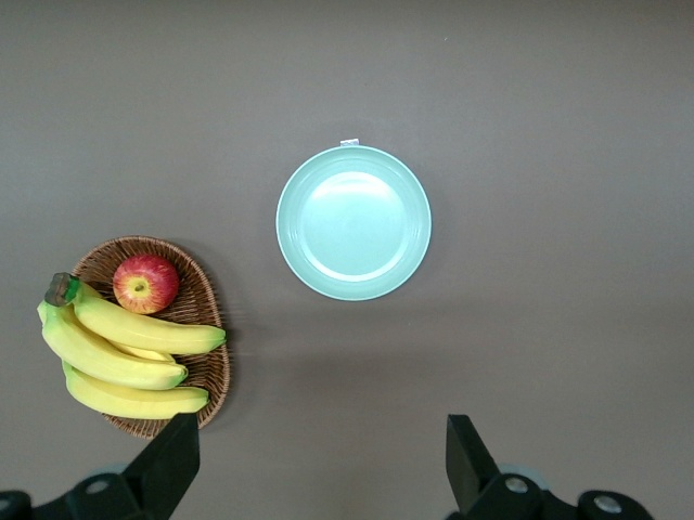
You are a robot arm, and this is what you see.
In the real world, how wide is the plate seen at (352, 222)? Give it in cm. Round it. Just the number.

20

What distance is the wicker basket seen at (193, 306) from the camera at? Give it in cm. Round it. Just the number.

56

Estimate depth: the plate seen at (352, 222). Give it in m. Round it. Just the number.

0.55

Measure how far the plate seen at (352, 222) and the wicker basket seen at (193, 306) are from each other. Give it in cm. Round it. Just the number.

24

